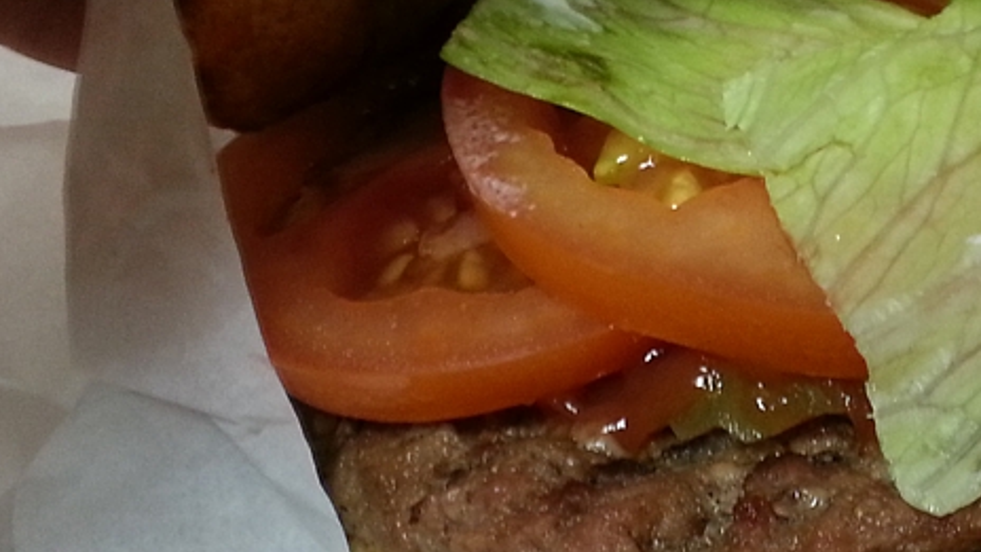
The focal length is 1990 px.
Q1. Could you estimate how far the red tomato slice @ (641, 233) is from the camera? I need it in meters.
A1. About 0.176 m.

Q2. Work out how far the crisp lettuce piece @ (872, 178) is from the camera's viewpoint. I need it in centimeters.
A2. The camera is 17.5 cm from the crisp lettuce piece @ (872, 178).

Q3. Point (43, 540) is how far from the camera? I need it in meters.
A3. That's 0.212 m.

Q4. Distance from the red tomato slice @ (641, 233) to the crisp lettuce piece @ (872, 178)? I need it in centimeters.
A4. It comes to 2.1 cm.

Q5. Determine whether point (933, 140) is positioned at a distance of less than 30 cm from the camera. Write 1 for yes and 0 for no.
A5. 1

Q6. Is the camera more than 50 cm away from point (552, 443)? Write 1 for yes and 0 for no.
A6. 0

